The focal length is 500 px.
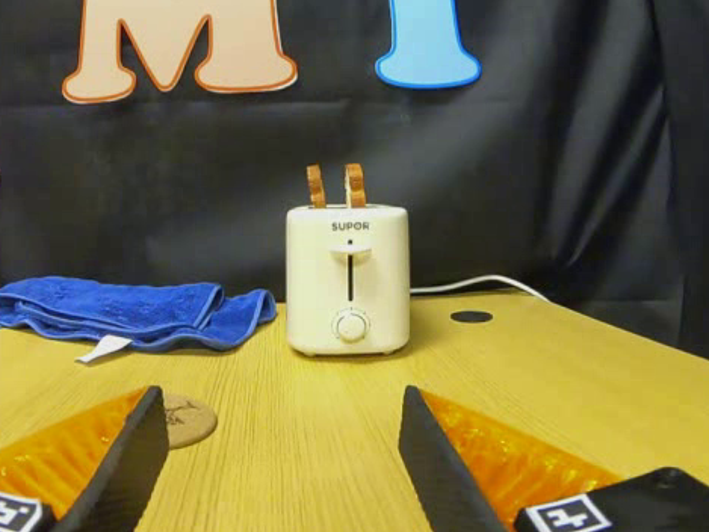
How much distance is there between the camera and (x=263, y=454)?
1.100 feet

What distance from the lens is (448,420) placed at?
142 mm

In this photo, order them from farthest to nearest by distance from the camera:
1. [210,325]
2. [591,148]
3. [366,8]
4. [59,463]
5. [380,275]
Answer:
[591,148]
[366,8]
[210,325]
[380,275]
[59,463]

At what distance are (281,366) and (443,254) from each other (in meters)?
0.427

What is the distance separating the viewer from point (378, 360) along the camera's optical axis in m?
0.545

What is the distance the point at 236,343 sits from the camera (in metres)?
0.576

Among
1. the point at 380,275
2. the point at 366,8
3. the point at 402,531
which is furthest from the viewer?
the point at 366,8

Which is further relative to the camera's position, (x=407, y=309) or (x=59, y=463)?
(x=407, y=309)

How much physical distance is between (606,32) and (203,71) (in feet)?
2.572

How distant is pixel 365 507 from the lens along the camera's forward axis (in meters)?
0.273

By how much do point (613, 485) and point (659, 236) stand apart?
979 millimetres

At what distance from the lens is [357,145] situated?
794 mm

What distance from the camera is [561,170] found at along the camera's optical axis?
0.833 meters

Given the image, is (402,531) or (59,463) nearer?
(59,463)

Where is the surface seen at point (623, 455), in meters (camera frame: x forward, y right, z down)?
(0.299, 0.205, 0.171)

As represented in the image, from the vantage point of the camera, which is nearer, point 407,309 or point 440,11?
point 407,309

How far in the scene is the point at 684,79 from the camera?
2.409 ft

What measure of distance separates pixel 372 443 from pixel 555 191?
67.9 centimetres

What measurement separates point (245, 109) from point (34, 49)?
1.438ft

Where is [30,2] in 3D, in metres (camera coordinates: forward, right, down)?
(0.616, -0.598, -0.537)

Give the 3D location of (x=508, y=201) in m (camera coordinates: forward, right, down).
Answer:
(0.830, 0.279, -0.122)

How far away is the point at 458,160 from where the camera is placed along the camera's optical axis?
800 millimetres

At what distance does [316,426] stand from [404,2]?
0.753 meters
